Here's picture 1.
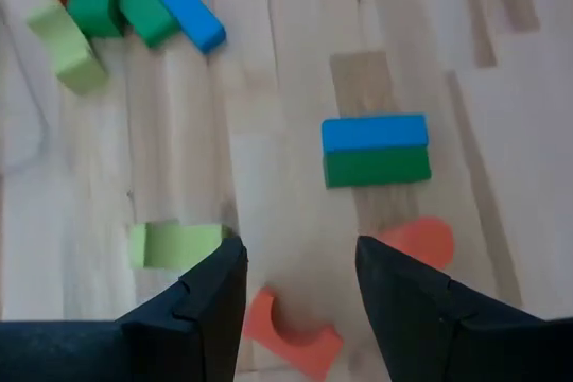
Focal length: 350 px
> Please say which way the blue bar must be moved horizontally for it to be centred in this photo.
left
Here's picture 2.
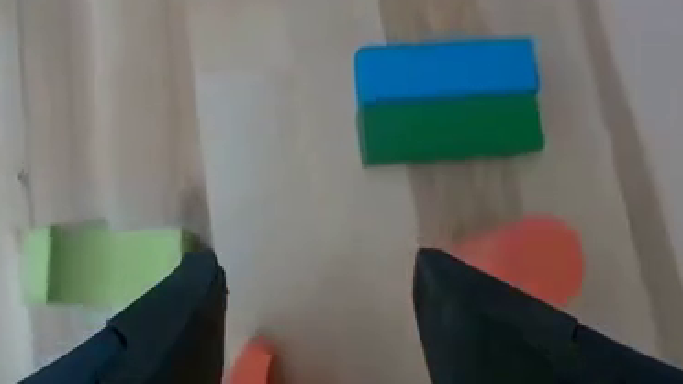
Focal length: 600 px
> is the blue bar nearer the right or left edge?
right
